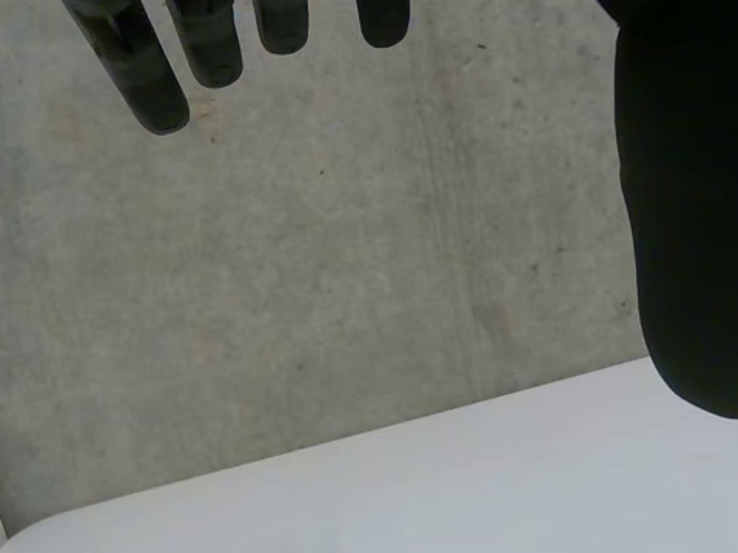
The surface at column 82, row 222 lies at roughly 66.8 centimeters from the camera.
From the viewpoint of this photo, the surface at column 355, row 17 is 67.5 centimeters away.
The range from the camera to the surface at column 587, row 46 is 71.7 centimeters.
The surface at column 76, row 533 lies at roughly 65.2 centimeters from the camera.
